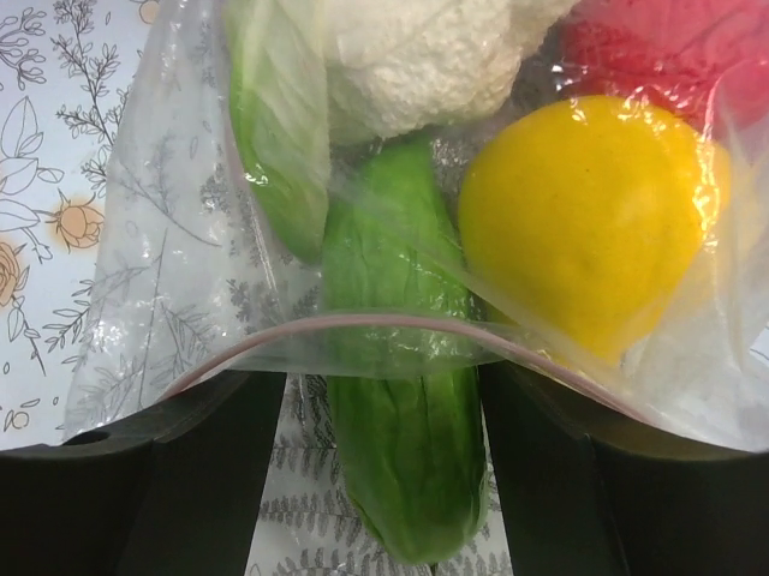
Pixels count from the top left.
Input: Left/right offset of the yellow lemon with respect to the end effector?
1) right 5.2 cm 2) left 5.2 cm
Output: 1
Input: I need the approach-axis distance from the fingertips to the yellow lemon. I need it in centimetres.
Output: 1.1 cm.
